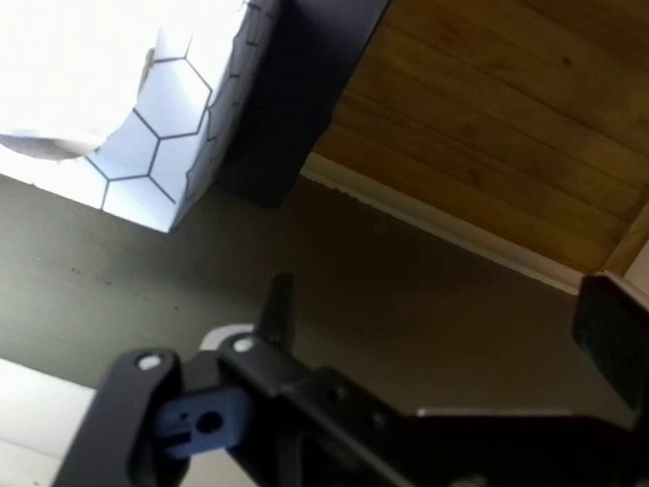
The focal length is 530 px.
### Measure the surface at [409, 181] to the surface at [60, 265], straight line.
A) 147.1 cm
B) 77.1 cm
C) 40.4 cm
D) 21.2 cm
B

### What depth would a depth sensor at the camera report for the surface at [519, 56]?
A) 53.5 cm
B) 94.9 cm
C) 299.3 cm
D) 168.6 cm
B

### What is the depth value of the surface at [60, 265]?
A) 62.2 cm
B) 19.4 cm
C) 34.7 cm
C

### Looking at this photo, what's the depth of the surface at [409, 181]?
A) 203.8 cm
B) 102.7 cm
B

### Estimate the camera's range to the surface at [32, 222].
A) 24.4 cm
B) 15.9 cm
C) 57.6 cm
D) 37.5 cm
D

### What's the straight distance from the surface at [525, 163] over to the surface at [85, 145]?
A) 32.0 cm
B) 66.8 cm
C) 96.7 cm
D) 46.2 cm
C

